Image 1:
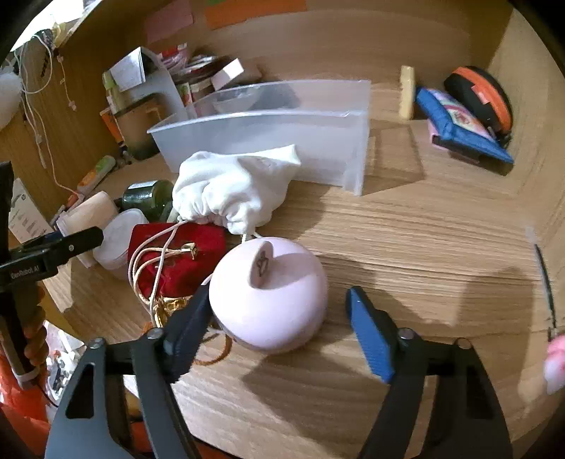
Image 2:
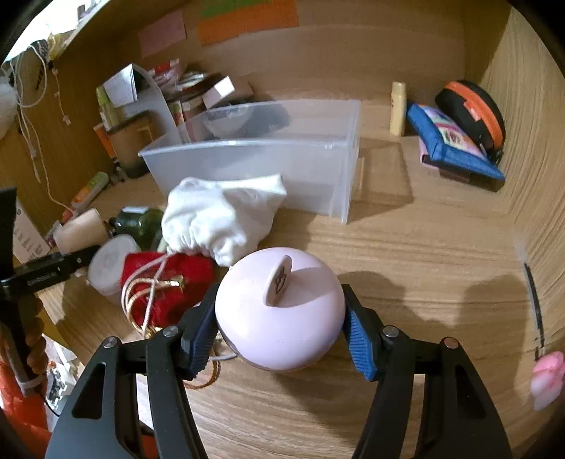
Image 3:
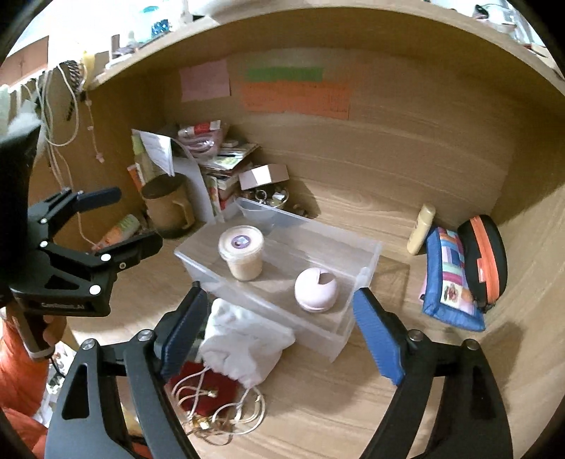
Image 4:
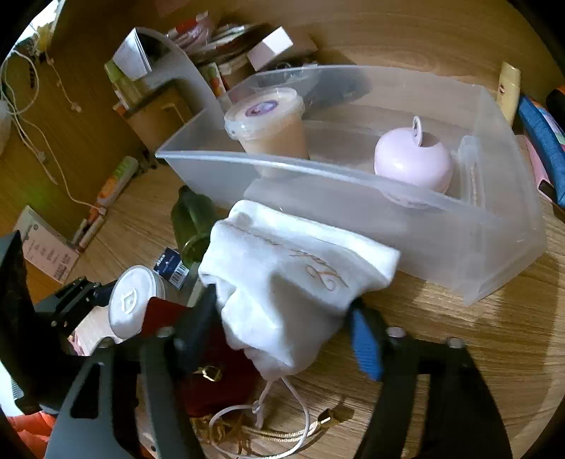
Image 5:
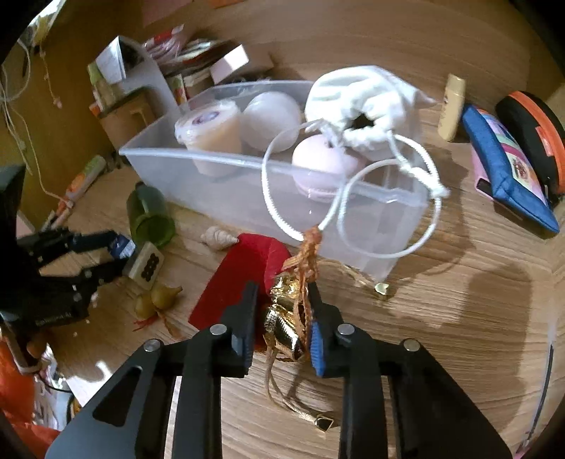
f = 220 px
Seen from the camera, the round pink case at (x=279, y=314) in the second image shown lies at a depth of 8.2 centimeters.
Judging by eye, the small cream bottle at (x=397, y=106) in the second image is 27.9 centimeters from the camera.
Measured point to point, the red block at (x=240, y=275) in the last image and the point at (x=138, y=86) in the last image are 36.4 centimeters apart.
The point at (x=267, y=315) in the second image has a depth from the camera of 8.2 centimeters.
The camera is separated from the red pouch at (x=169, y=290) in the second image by 13.2 centimeters.
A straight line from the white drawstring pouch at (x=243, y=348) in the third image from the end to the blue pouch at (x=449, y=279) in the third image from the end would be 28.7 centimeters long.
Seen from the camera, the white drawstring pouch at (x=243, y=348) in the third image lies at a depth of 20.4 centimeters.
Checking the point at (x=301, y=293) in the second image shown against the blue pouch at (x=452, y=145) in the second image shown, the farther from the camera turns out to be the blue pouch at (x=452, y=145) in the second image shown.
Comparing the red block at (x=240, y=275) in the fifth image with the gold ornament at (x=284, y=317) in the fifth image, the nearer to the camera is the gold ornament.
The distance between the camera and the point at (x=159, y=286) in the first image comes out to 11.8 centimeters.
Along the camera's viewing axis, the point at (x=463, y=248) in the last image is 13.2 centimeters out.
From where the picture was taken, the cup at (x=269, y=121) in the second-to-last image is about 14.4 centimeters away.
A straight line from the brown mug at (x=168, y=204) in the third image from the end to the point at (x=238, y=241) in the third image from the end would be 16.8 centimeters long.
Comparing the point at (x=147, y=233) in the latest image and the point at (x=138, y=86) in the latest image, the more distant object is the point at (x=138, y=86) in the latest image.
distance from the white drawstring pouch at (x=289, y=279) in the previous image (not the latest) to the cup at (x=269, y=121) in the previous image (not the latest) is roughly 11.5 centimeters
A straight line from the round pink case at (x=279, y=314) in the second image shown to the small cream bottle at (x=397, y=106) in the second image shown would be 37.3 centimeters long.
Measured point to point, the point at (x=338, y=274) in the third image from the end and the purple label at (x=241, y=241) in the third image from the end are 16.3 centimeters apart.
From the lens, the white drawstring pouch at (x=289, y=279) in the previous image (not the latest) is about 9.1 centimeters away.
